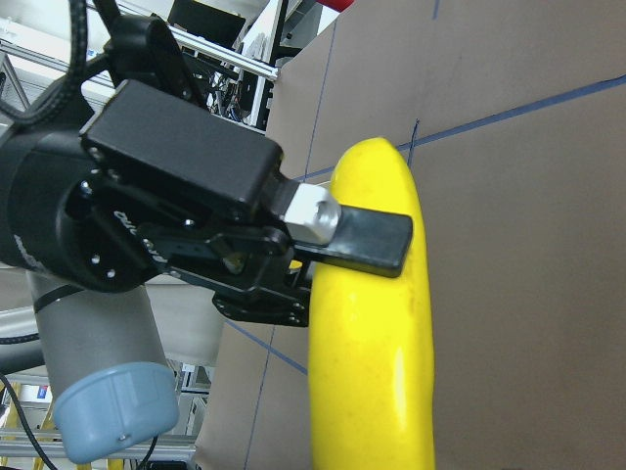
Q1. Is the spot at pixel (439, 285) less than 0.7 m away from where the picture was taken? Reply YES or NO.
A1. YES.

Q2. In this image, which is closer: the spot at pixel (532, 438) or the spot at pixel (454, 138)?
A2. The spot at pixel (532, 438).

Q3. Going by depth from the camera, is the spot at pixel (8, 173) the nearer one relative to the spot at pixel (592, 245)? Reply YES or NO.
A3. YES.

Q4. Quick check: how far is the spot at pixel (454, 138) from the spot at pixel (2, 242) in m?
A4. 0.533 m.

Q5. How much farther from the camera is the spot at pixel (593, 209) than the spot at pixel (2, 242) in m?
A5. 0.201 m.

